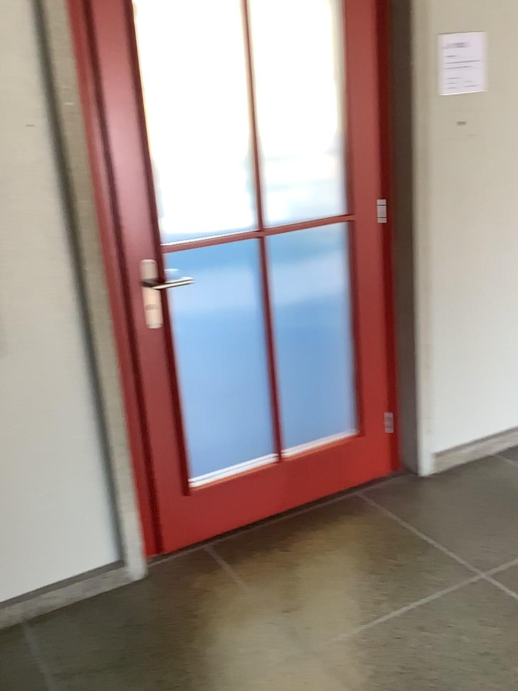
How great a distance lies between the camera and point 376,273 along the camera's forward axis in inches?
120

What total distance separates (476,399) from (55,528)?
1836 mm

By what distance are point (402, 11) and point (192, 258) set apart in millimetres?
1157

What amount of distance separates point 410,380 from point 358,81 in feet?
3.84

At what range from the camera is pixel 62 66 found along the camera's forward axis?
2.26 m

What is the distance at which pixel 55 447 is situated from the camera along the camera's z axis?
2.51 meters

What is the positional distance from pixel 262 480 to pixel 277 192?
107 centimetres

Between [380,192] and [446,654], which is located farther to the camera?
[380,192]

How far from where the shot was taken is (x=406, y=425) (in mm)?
3228

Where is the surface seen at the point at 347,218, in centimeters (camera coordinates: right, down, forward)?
(33, -48, 296)

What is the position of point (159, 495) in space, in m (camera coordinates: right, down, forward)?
(-0.35, 0.53, 2.78)

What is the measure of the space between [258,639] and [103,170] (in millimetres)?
1483

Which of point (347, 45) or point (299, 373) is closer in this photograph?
point (347, 45)

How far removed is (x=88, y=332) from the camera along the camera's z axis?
247 cm

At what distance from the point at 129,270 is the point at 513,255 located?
5.49 feet

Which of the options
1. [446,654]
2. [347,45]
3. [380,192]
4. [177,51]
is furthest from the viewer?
[380,192]

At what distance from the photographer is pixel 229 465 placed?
2.90 metres

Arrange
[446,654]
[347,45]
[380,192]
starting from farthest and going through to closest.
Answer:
1. [380,192]
2. [347,45]
3. [446,654]

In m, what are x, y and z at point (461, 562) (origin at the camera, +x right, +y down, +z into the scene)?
(0.68, 0.73, 2.66)

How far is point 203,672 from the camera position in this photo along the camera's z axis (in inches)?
87.7

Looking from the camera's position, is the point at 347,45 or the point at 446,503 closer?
the point at 347,45

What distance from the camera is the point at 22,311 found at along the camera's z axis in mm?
2360

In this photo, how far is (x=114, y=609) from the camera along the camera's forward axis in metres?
2.53
